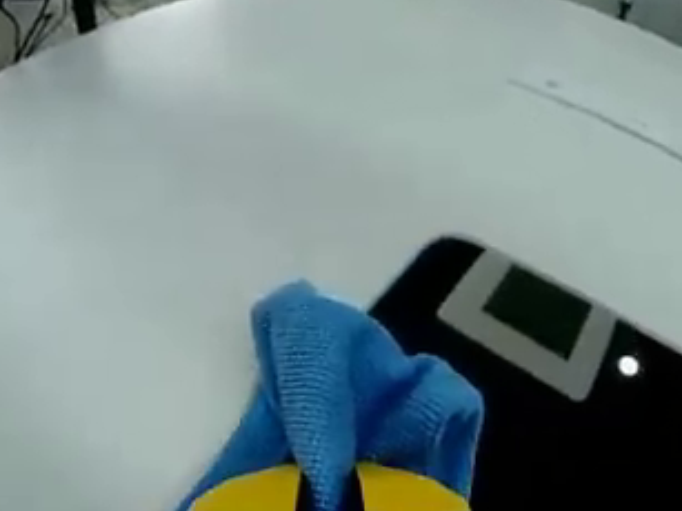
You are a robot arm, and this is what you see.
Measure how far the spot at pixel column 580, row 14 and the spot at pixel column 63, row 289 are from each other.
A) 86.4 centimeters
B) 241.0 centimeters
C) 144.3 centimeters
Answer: A) 86.4 centimeters
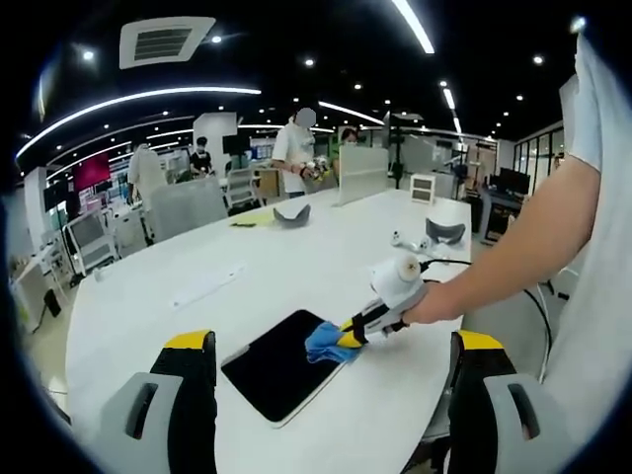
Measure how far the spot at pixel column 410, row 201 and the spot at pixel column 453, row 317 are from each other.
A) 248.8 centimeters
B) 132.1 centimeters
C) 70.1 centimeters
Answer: B) 132.1 centimeters
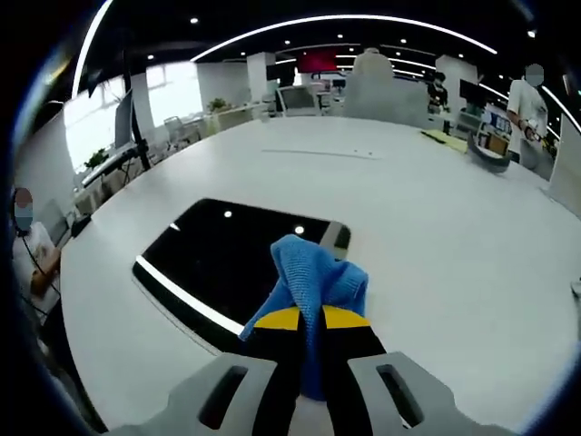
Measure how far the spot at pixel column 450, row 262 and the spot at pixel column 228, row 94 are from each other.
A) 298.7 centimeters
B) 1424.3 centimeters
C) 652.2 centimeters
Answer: C) 652.2 centimeters
